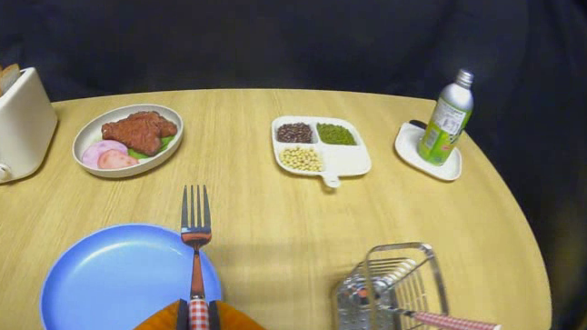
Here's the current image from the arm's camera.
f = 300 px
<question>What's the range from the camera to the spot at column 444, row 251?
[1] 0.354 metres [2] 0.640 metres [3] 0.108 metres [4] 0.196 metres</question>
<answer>1</answer>
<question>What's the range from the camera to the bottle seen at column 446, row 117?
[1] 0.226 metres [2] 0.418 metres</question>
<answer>2</answer>
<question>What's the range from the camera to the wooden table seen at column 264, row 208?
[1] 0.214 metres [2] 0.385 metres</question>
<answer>2</answer>
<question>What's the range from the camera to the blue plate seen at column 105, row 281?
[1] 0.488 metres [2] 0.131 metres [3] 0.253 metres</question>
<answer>3</answer>
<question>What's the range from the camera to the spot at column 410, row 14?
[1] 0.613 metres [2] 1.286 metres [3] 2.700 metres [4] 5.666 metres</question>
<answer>1</answer>
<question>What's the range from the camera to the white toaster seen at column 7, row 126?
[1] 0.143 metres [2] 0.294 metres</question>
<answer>2</answer>
